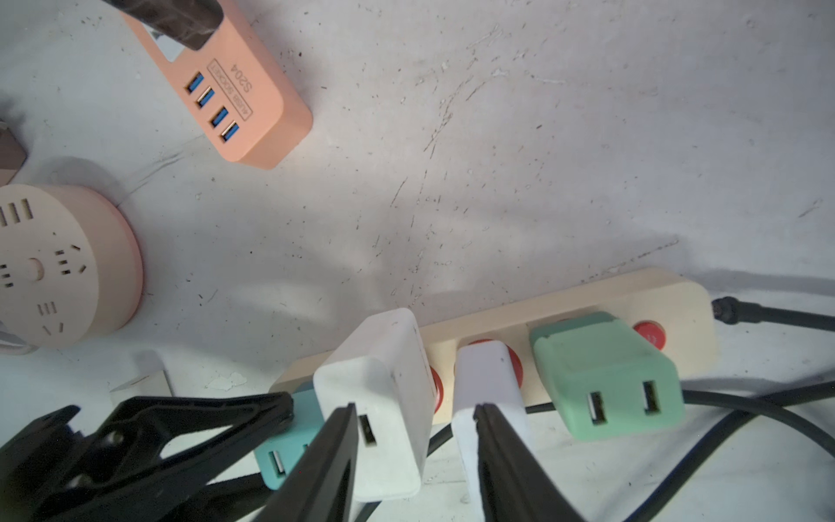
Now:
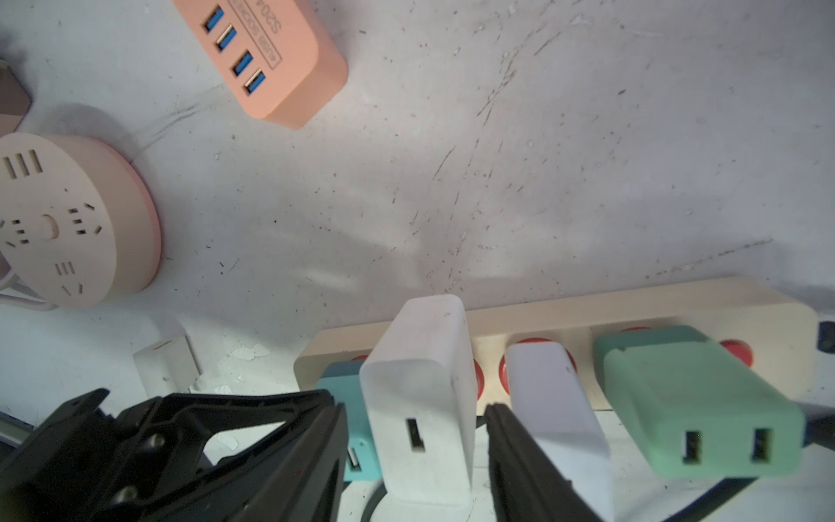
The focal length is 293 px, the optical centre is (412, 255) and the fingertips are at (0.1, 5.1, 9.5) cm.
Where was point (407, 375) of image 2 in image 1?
[353, 374]
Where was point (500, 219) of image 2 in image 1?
[451, 237]
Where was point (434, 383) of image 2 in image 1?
[377, 378]
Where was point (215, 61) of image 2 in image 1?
[195, 116]
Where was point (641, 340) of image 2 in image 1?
[562, 327]
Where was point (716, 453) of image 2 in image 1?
[616, 409]
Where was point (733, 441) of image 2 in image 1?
[627, 397]
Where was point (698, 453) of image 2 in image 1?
[603, 413]
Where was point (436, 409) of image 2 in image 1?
[382, 402]
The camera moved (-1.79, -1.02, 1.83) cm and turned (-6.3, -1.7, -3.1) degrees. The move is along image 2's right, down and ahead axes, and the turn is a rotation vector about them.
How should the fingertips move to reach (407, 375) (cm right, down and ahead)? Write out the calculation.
In image 1: (353, 374)
Lens distortion: small
Corrected for the turn = (353, 374) rotated by (6.3, 1.7, 3.1) degrees = (359, 334)
Parallax in x = 359 - 407 = -48 px
Pixels from centre = 359 - 412 = -53 px
Depth = (focal length * move right - pixels from centre * move ahead) / parallax = (293 * (-1.79) - (-53) * 1.83) / (-48) = (-524.47 - (-96.99)) / (-48) = -427.48 / (-48) = 8.9 cm
Right of the camera ≈ -0.2 cm
Down from the camera ≈ 3.4 cm
Offset = (right, down, depth) - fingertips = (-0.2, 3.4, 8.9) - (0.1, 5.1, 9.5) = (-0.3, -1.7, -0.6) cm
Is that point where the fingertips would close? maybe
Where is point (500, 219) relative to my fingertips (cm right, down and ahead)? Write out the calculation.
In image 1: (451, 237)
Lens distortion: small
Corrected for the turn = (451, 237) rotated by (6.3, 1.7, 3.1) degrees = (462, 207)
Parallax in x = 462 - 500 = -38 px
Pixels from centre = 462 - 412 = 50 px
Depth = (focal length * move right - pixels from centre * move ahead) / parallax = (293 * (-1.79) - 50 * 1.83) / (-38) = (-524.47 - 91.5) / (-38) = -615.97 / (-38) = 16.2 cm
Right of the camera = (x - centre x) * depth / focal length = (500 - 412) * 16.2 / 293 = 4.9 cm
Down from the camera = (y - centre y) * depth / focal length = (219 - 255) * 16.2 / 293 = -2.0 cm
Offset = (right, down, depth) - fingertips = (4.9, -2.0, 16.2) - (0.1, 5.1, 9.5) = (4.8, -7.1, 6.7) cm
Is that point where the fingertips would close? no
